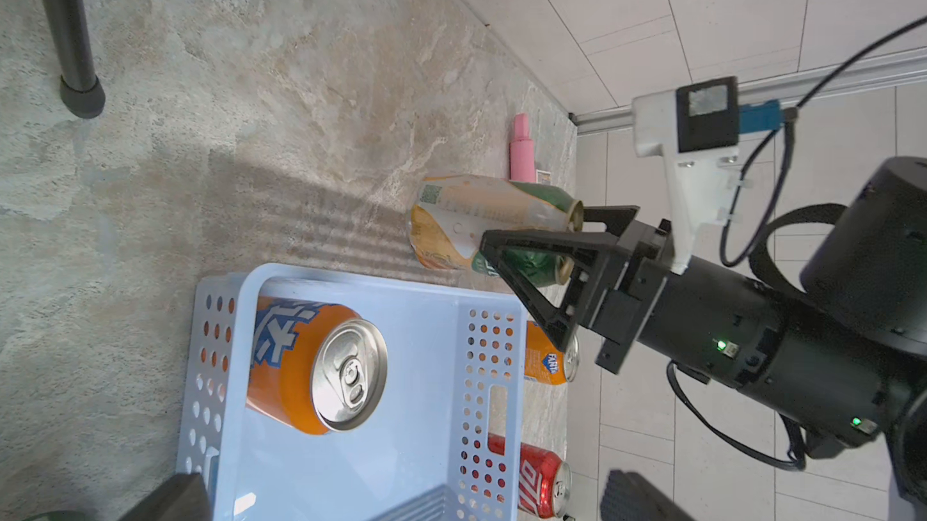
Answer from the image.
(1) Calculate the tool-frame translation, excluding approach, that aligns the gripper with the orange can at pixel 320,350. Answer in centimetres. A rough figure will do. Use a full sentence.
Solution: To center the orange can at pixel 320,350 on the tool axis, the gripper moves 4 centimetres left and 5 centimetres down.
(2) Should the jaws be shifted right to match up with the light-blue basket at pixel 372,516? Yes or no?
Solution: No
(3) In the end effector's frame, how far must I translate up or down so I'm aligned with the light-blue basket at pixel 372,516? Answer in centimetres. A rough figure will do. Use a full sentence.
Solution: The up/down offset of the light-blue basket at pixel 372,516 from the tool axis, in the gripper's frame, is 30 centimetres down.
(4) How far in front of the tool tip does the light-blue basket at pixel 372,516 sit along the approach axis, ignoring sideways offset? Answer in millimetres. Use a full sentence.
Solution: The fingertips would come level with the light-blue basket at pixel 372,516 after a forward move of 184 millimetres.
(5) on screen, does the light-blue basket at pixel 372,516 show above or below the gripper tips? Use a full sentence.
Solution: In the frame, the light-blue basket at pixel 372,516 is below the gripper tips.
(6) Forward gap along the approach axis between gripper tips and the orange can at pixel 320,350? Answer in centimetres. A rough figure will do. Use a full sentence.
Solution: The axial distance from the jaws to the orange can at pixel 320,350 is 10 centimetres.
